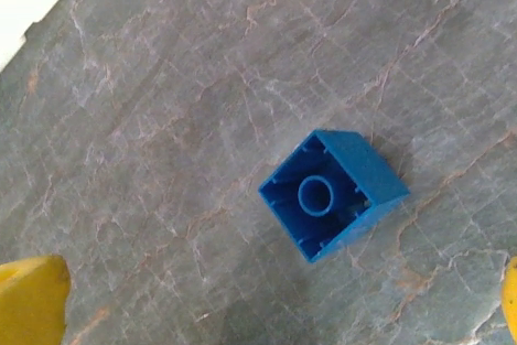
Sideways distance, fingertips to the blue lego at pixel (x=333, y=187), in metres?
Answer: 0.015 m right
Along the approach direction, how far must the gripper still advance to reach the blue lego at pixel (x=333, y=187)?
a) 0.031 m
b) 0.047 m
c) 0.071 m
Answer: b) 0.047 m
